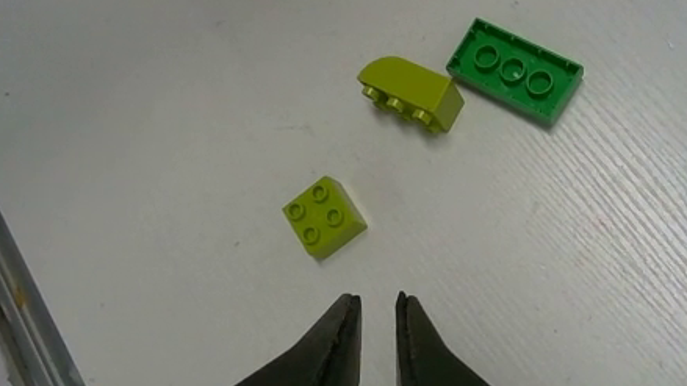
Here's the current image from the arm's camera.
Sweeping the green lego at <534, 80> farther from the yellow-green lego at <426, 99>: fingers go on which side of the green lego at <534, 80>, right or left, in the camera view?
left
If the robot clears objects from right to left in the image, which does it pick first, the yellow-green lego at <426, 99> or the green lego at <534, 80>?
the green lego
